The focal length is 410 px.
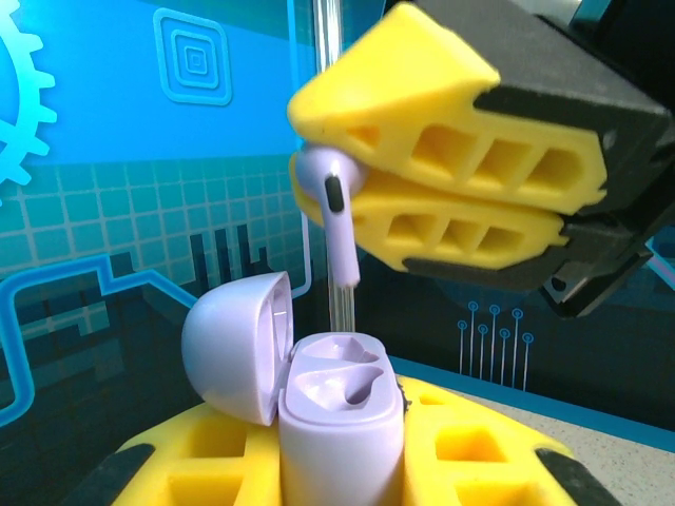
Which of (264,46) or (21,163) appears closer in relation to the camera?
(21,163)

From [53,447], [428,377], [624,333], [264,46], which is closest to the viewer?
[53,447]

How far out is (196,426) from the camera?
0.07 m

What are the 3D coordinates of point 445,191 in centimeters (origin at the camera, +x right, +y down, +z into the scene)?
(2.4, -1.3, 9.0)

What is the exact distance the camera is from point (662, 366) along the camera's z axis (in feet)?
1.85

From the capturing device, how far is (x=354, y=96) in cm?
7.7

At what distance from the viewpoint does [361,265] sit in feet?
2.74

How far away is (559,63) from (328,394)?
7.4 cm

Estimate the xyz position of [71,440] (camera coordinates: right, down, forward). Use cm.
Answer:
(-31.1, 21.9, 47.4)

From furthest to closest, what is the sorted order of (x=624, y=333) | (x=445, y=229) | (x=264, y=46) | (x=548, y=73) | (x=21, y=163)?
1. (x=264, y=46)
2. (x=624, y=333)
3. (x=21, y=163)
4. (x=445, y=229)
5. (x=548, y=73)

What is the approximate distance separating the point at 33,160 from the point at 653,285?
2.531 feet

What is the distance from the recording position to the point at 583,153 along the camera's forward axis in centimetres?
7.7

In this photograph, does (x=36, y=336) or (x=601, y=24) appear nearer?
(x=601, y=24)

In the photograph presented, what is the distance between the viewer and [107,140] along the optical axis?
0.48 m

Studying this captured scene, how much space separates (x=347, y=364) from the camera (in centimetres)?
7.6

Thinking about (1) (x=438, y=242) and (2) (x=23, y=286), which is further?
(2) (x=23, y=286)

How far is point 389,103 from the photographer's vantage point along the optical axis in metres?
0.07

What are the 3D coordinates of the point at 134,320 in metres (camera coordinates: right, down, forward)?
(-0.261, 0.088, 0.526)

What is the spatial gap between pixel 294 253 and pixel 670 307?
0.57 meters

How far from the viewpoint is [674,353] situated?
55.6 cm

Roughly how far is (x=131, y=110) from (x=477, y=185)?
1.732 ft

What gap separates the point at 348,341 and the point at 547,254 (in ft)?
0.17

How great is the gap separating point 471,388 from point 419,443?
28.01 inches
